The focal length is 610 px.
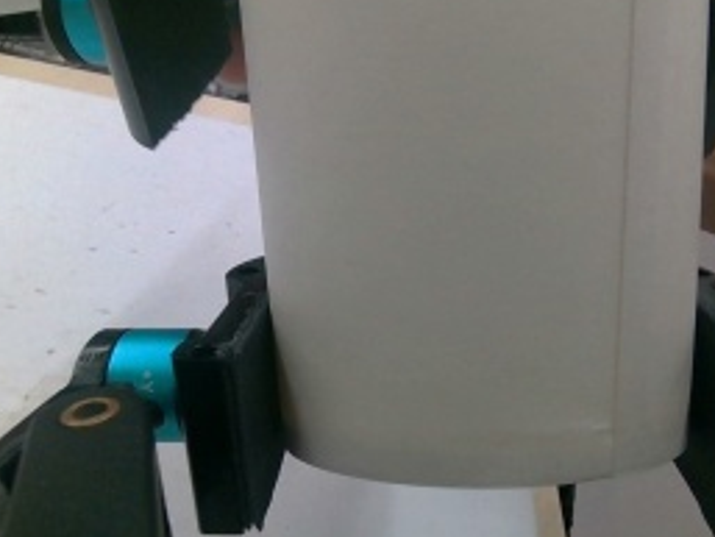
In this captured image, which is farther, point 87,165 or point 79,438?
point 87,165

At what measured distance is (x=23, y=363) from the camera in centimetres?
24.7

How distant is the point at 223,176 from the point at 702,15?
377mm

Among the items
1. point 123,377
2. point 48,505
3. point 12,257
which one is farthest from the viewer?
point 12,257

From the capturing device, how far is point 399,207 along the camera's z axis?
0.238ft

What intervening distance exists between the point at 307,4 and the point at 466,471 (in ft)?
0.196

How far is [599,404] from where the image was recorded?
0.237ft

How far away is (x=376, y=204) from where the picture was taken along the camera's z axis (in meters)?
0.073

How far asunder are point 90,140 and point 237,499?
1.366 feet

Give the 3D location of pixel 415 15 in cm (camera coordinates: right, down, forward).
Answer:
(0.7, -2.8, 6.9)

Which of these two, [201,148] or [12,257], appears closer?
[12,257]

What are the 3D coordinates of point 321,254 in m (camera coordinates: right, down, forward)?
(-0.004, -0.002, 0.078)

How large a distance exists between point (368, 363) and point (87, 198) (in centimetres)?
33.7

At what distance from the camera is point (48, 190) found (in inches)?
14.63

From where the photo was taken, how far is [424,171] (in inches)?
2.80

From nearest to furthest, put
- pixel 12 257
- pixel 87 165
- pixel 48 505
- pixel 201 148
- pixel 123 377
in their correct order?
1. pixel 48 505
2. pixel 123 377
3. pixel 12 257
4. pixel 87 165
5. pixel 201 148

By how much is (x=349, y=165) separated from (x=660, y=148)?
3.8 centimetres

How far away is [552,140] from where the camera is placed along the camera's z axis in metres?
0.069

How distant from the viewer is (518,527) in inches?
8.23

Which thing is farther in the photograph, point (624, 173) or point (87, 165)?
point (87, 165)

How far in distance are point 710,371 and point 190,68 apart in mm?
111

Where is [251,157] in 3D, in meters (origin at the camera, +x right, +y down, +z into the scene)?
(-0.077, -0.083, 0.462)

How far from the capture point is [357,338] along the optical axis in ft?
0.253
